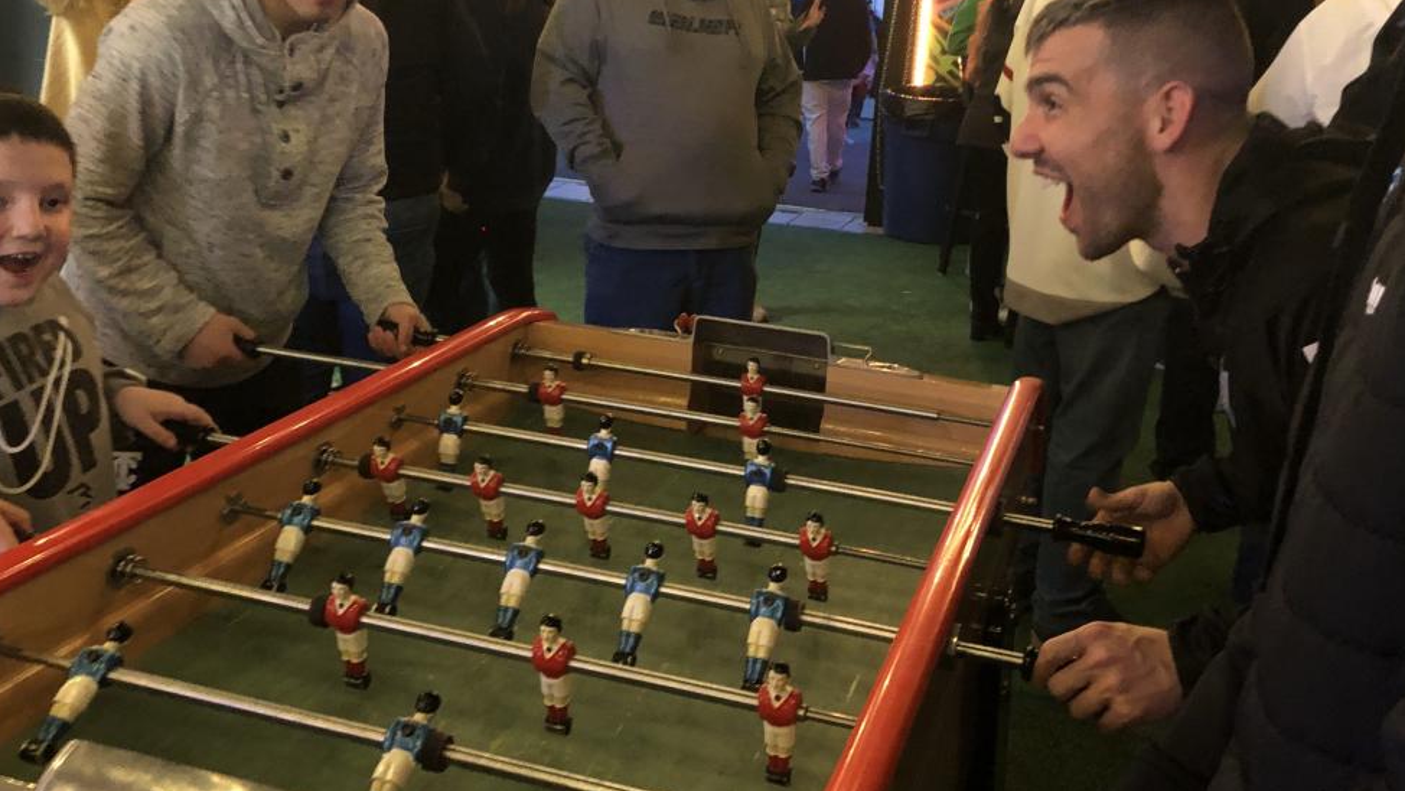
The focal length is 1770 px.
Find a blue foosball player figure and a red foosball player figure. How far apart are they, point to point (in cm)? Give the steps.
Blue foosball player figure: pixel (401, 765), depth ≈ 138.0 cm
Red foosball player figure: pixel (781, 720), depth ≈ 148.4 cm
Gap in the image plane ≈ 30.0 cm
Depth gap = 148.4 − 138.0 = 10.4 cm
Total distance = √(gap in the image plane² + depth gap²) = √(30.0² + 10.4²) = 31.8 cm
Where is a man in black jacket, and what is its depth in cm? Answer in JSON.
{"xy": [1226, 256], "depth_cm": 187.0}
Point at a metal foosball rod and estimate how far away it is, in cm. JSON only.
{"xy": [589, 788], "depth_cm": 137.2}
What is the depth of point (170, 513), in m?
1.718
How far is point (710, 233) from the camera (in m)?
3.295
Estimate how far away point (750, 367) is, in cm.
226.4
